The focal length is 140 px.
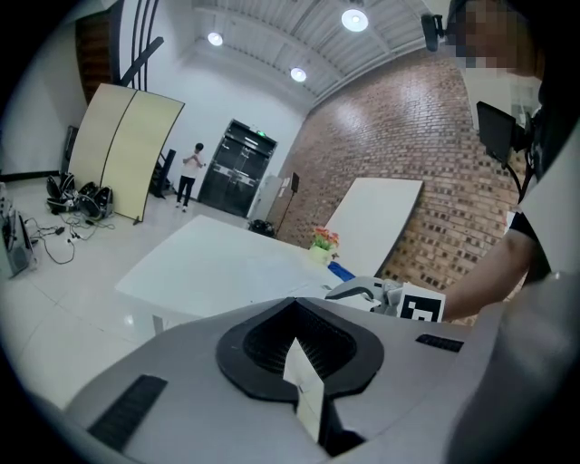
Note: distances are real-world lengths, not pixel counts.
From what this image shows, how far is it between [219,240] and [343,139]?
9.633ft

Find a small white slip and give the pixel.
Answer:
(304, 389)

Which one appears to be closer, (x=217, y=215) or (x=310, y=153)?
(x=310, y=153)

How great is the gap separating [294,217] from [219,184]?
334.9cm

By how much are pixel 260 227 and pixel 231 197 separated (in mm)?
2200

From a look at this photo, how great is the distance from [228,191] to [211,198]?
67.0 cm

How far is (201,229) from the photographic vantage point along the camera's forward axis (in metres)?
0.473

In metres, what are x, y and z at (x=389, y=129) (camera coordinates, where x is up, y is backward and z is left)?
(1.465, -1.468, -1.404)

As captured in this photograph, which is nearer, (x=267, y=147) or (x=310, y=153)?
(x=310, y=153)

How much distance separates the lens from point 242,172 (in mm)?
4697

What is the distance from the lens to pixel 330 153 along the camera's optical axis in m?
2.579

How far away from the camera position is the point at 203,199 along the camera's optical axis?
4.363 m

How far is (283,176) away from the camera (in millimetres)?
4620

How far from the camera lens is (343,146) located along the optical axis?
7.445ft

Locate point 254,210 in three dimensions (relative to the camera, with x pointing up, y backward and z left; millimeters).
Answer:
(667, -4624, 1324)

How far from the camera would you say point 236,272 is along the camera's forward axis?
332 millimetres

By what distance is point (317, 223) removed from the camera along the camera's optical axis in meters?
2.285

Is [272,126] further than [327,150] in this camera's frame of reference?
Yes
